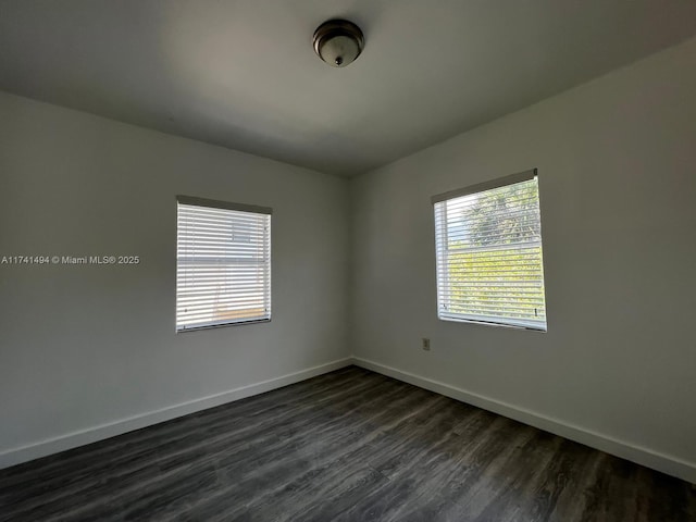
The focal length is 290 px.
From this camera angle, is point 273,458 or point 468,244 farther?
point 468,244

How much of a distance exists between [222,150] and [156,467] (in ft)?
8.80

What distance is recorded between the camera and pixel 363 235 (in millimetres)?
3811

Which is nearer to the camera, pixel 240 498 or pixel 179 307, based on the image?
pixel 240 498

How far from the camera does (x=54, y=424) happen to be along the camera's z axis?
2.08 m

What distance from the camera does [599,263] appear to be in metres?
2.00

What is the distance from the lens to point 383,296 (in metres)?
3.54

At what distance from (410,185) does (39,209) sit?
320 centimetres

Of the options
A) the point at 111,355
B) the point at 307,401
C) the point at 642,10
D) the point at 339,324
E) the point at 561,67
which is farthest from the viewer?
the point at 339,324

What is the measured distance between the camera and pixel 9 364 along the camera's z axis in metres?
1.96

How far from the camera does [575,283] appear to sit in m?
2.10

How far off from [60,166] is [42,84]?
545 millimetres

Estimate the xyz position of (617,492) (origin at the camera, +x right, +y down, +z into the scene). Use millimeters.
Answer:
(1501, 1288, 1610)

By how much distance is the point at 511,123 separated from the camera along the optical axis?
244 centimetres

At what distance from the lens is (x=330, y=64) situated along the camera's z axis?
1.76 metres

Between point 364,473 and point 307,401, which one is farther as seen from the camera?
point 307,401

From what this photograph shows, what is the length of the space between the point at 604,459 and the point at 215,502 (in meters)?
2.42

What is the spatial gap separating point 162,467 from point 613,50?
3872mm

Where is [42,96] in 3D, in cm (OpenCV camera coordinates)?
(-218, -118, 206)

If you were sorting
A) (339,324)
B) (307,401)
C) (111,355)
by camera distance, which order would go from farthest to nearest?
(339,324), (307,401), (111,355)

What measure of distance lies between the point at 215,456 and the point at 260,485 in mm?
493

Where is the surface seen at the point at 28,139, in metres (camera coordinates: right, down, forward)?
(-2.29, -0.87, 2.07)

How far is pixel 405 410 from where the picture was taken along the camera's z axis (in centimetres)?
261
